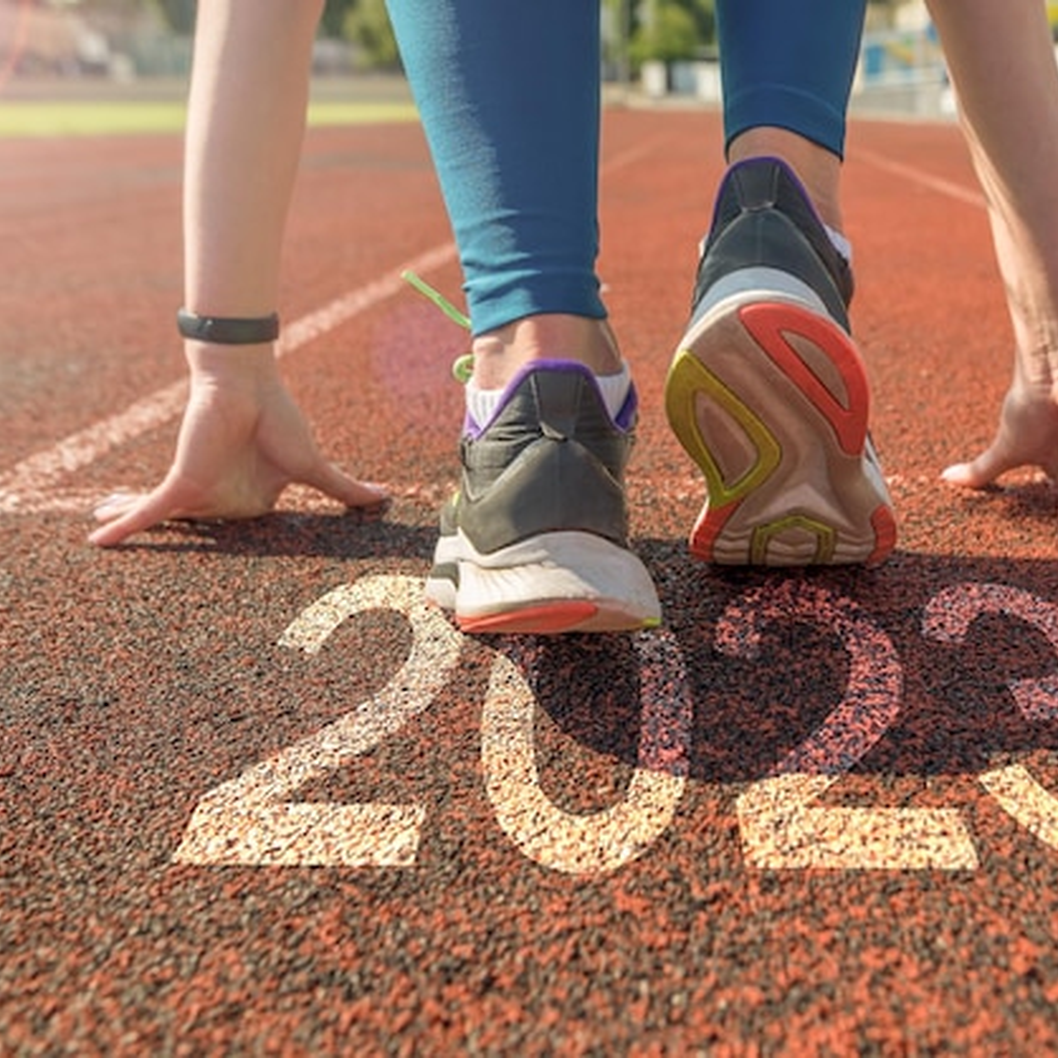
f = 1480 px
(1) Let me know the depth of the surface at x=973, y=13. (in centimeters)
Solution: 87.7
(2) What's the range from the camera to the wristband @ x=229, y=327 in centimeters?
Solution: 93.5
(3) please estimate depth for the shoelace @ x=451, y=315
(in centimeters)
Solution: 92.4
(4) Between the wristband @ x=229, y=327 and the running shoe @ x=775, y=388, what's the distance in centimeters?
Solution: 37.5
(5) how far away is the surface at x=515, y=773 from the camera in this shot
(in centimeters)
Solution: 71.0
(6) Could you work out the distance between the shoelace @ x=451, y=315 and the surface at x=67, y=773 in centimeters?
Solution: 36.1
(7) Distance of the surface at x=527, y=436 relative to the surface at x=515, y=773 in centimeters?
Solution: 17.3
